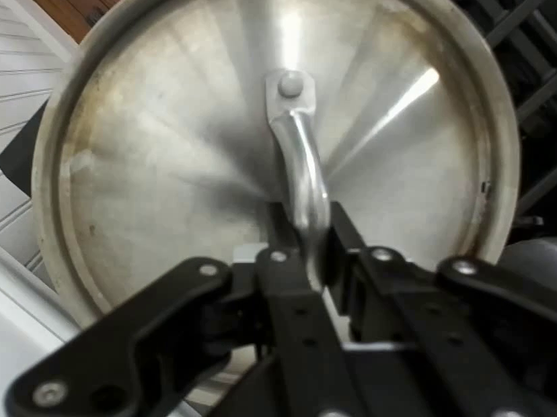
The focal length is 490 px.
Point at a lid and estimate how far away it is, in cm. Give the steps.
Pixel: (155, 177)
Edge pixels: (35, 153), (502, 80)
Span in pixels = sqrt((502 - 35)**2 + (153 - 80)**2) = 473 px
True span ~ 17.1 cm
Distance from the camera = focal length * true span / span in pixels = 490 * 17.1 / 473 = 17.7 cm
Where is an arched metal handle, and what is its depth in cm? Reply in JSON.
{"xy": [289, 85], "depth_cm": 16.8}
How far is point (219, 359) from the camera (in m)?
0.123
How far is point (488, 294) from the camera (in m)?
0.110
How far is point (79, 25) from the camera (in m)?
1.278
